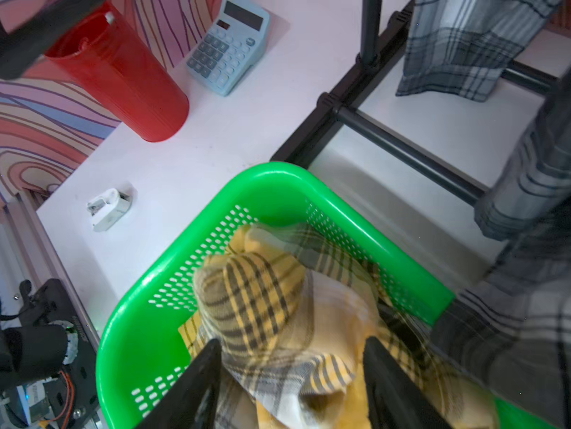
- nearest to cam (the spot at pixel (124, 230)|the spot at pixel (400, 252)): The spot at pixel (400, 252).
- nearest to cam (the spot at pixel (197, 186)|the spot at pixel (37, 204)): The spot at pixel (197, 186).
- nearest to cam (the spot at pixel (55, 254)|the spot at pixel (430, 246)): The spot at pixel (430, 246).
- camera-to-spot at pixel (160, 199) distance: 38.8 centimeters.
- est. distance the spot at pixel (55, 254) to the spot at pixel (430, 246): 56.3 centimeters.
